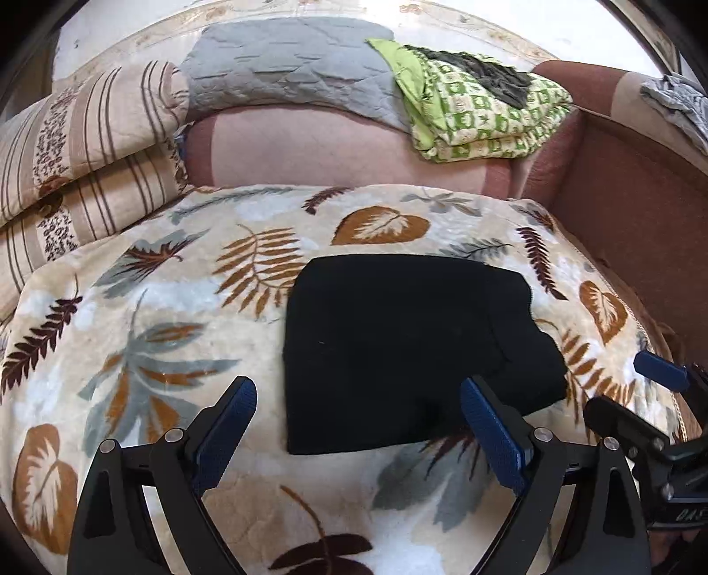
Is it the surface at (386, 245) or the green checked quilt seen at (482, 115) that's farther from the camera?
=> The green checked quilt seen at (482, 115)
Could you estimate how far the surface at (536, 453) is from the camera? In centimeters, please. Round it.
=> Roughly 6 cm
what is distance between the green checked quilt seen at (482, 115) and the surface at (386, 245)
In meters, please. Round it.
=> Roughly 0.37 m
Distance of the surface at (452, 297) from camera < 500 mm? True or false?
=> True
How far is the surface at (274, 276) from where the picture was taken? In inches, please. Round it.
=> Roughly 11 in
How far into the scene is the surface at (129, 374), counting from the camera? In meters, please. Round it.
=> Roughly 0.15 m
